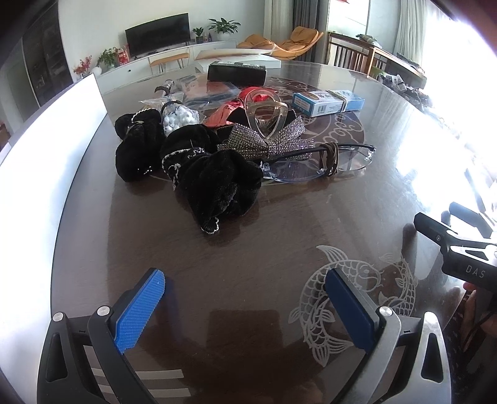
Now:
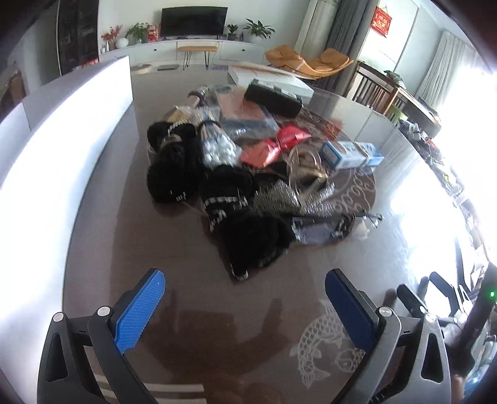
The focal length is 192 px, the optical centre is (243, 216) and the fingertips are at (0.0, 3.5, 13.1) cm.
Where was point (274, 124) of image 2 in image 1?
[239, 92]
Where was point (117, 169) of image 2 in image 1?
[98, 170]
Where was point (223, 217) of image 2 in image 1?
[178, 168]
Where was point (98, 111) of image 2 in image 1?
[72, 124]
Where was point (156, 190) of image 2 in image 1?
[124, 170]
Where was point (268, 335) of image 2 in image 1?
[256, 298]
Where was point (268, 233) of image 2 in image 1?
[220, 167]
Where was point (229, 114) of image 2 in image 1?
[192, 95]
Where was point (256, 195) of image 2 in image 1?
[218, 148]
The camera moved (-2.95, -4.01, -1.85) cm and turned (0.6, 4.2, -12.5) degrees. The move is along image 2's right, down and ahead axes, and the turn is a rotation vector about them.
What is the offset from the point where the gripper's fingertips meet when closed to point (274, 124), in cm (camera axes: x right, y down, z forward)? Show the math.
Same point in image 1: (239, 92)
Lens distortion: too large to triangulate
Depth by eye: about 26.0 cm
Right of the camera: about 4.6 cm
Down from the camera: about -13.7 cm
Offset = (right, down, depth) - fingertips = (4.6, -13.7, 26.0) - (0.0, 3.5, 13.1) = (4.6, -17.2, 12.9) cm
Is that point where the fingertips would close? no
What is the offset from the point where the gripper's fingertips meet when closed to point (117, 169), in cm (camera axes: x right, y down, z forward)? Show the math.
Same point in image 1: (98, 170)
Lens distortion: too large to triangulate
Depth by eye: about 18.0 cm
Right of the camera: about -14.4 cm
Down from the camera: about -5.3 cm
Offset = (right, down, depth) - fingertips = (-14.4, -5.3, 18.0) - (0.0, 3.5, 13.1) = (-14.4, -8.8, 4.9) cm
Is that point where the fingertips would close? no
